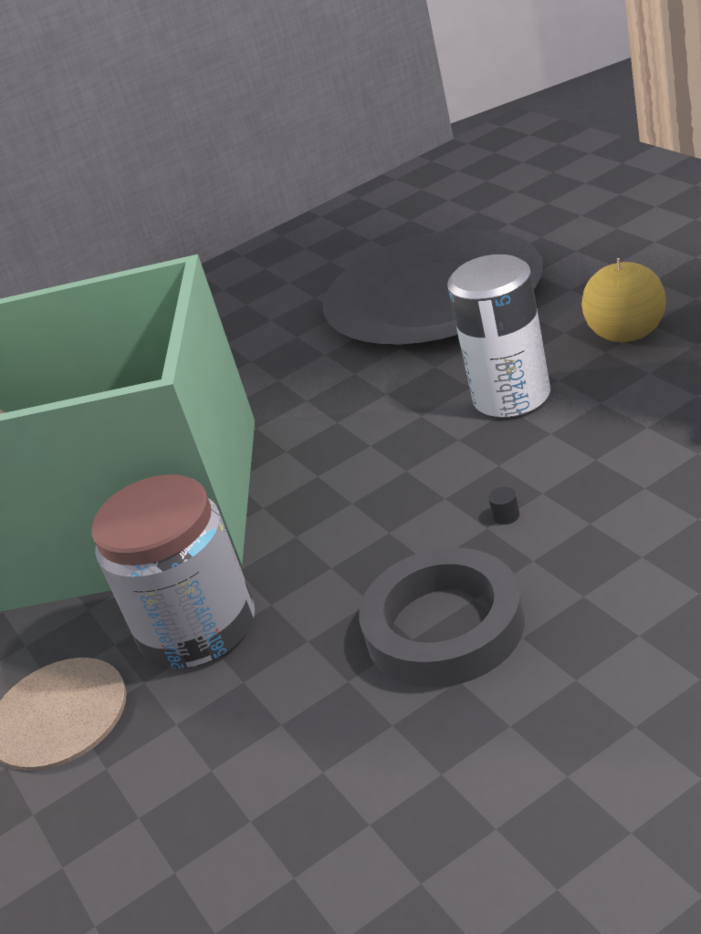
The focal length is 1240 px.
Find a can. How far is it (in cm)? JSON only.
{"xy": [499, 335], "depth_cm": 98.0}
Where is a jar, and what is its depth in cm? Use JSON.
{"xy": [172, 571], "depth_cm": 82.5}
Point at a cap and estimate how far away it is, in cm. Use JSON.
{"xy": [504, 505], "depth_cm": 91.4}
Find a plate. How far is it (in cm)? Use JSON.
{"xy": [413, 285], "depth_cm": 124.7}
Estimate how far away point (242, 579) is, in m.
0.89
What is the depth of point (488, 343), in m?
0.99
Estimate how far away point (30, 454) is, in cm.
89.6
